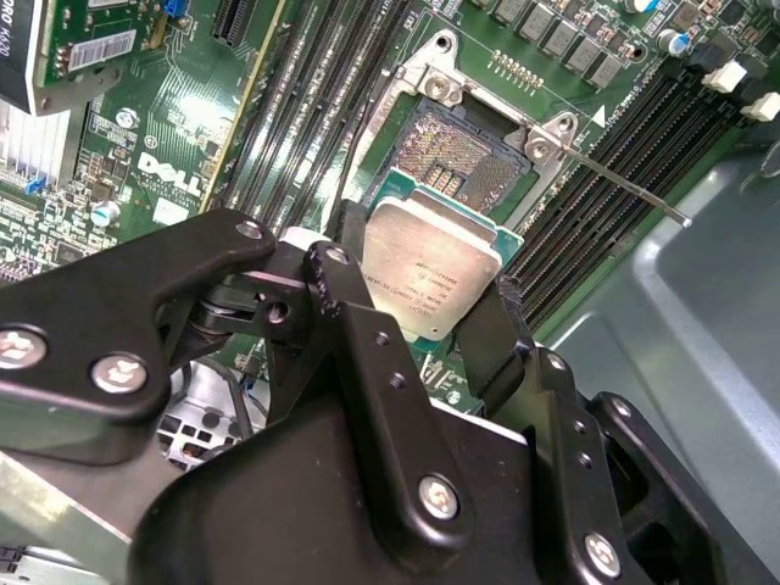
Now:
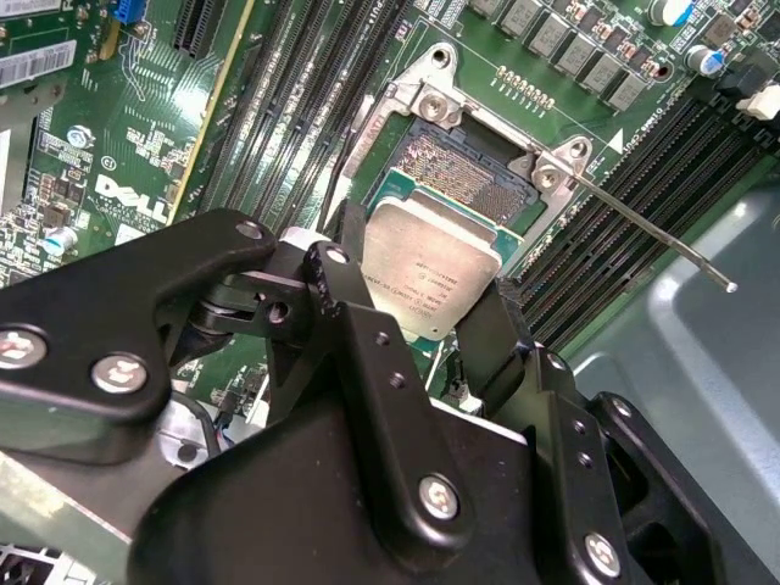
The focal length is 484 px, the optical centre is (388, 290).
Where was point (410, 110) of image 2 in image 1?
[417, 90]
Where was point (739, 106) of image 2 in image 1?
[703, 81]
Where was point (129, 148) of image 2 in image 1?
[169, 128]
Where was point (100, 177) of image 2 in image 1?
[143, 155]
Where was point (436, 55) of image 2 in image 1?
[440, 41]
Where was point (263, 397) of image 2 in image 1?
hidden
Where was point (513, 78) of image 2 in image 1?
[507, 61]
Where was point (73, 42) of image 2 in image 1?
[134, 31]
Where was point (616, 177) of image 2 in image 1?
[600, 148]
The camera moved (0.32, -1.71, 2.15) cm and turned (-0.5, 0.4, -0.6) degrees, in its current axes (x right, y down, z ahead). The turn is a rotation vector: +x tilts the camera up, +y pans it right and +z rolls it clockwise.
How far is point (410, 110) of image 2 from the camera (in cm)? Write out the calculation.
Match in image 1: (417, 90)
Lens distortion: small
Without the rotation = (417, 90) rotated by (0.5, -0.4, 0.6) degrees = (416, 85)
Shift in y = 85 - 110 = -25 px
Pixels from centre = 85 - 290 = -205 px
Depth = (focal length · move down - pixels from centre · move ahead) / shift = (484 · (-1.71) - (-205) · 2.15) / (-25) = (-827.64 - (-440.75)) / (-25) = -386.89 / (-25) = 15.5 cm
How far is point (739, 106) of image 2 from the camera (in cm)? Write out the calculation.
Match in image 1: (703, 81)
Lens distortion: small
Without the rotation = (703, 81) rotated by (0.5, -0.4, 0.6) degrees = (702, 80)
Shift in x = 702 - 739 = -37 px
Pixels from centre = 702 - 388 = 314 px
Depth = (focal length · move right - pixels from centre · move ahead) / shift = (484 · 0.32 - 314 · 2.15) / (-37) = (154.88 - 675.1) / (-37) = -520.22 / (-37) = 14.1 cm
